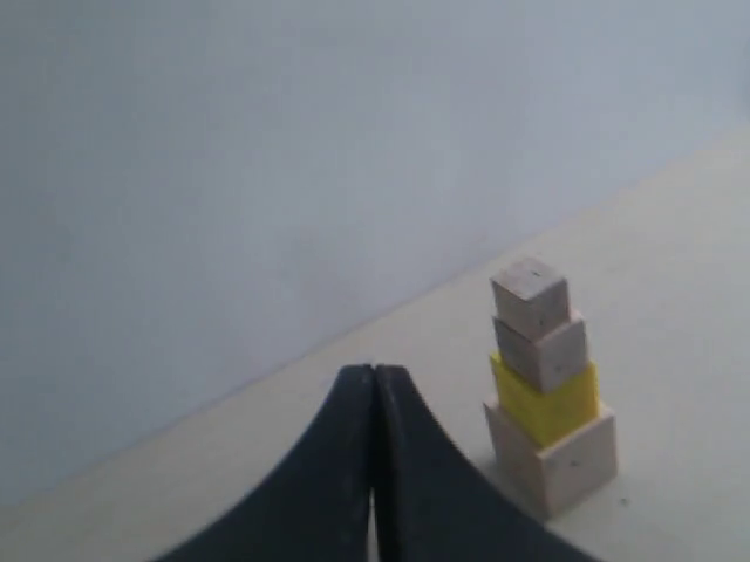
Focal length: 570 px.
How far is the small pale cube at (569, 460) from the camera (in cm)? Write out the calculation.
Physical size ≈ 10.5 cm
Edges: (497, 457), (617, 463)
Size in the image = √((617 − 497)² + (463 − 457)²) = 120 px
Depth = focal length × physical size ÷ size in the image = 570 × 10.5 ÷ 120 = 49.9 cm
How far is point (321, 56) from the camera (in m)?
0.623
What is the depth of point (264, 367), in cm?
75.3
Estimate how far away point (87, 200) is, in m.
0.578
